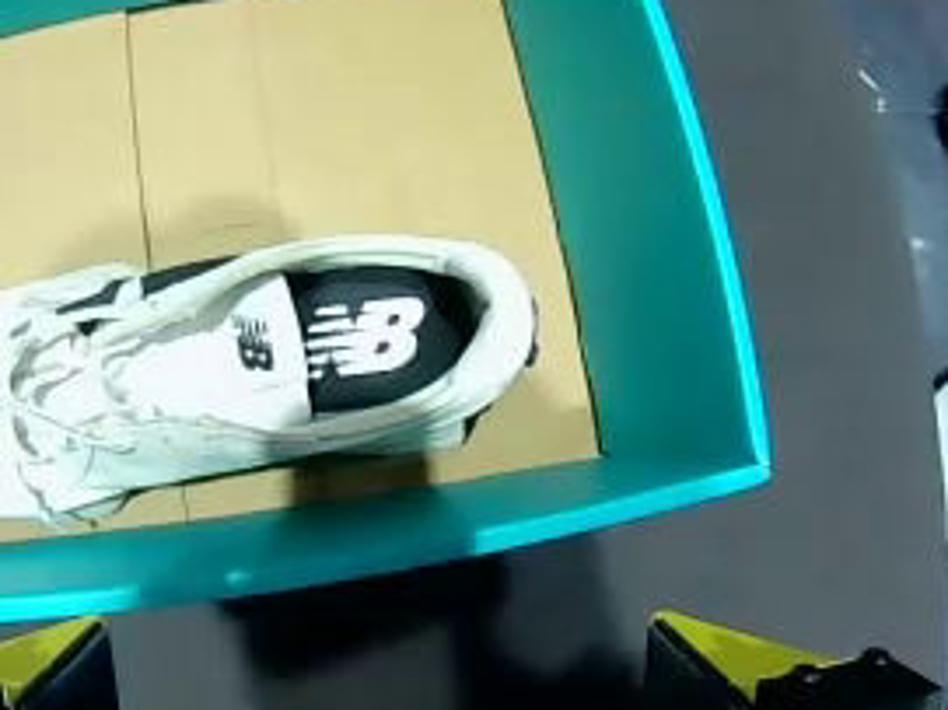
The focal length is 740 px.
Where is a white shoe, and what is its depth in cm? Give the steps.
Pixel: (194, 358)
Endpoints: (188, 268), (216, 480)
Apparent span = sqrt((216 - 188)**2 + (480 - 268)**2) = 214 px
Physical span ~ 7.7 cm
Depth = focal length * physical span / apparent span = 740 * 7.7 / 214 = 26.6 cm
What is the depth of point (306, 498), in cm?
35.2
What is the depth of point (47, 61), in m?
0.351
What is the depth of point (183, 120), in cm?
35.9
